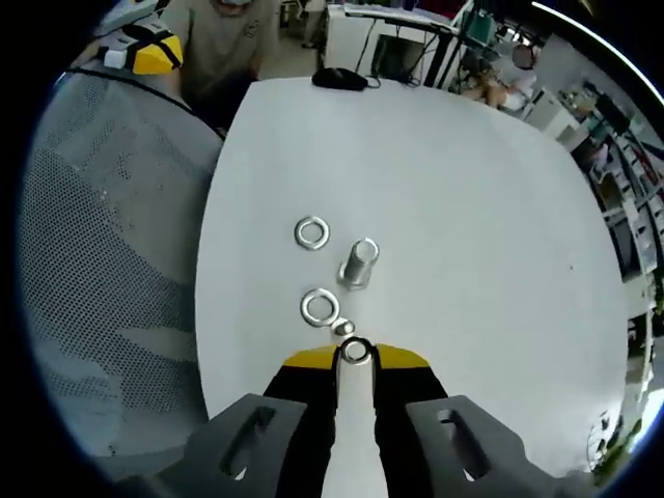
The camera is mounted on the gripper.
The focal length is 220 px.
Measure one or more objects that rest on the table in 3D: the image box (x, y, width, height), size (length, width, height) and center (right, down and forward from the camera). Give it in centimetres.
- silver metal bolt: [338, 238, 42, 51]; [2.5, 2.3, 6.8]; [2.0, 1.6, 17.8] cm

